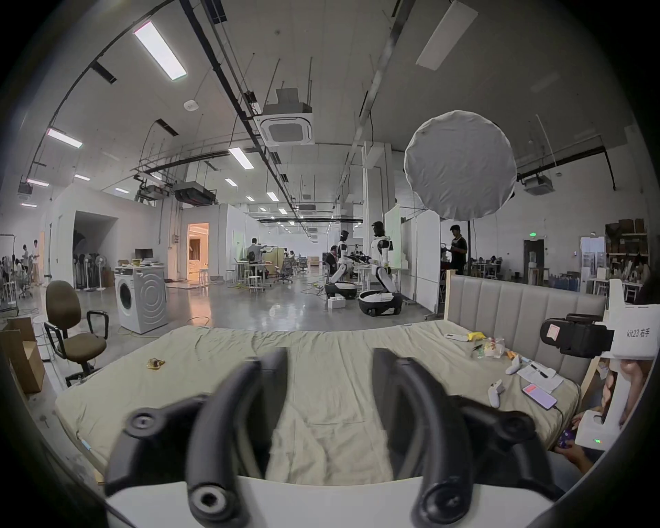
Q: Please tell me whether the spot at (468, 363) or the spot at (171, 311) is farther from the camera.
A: That's the spot at (171, 311).
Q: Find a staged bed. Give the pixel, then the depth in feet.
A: (322, 386), 2.1 ft
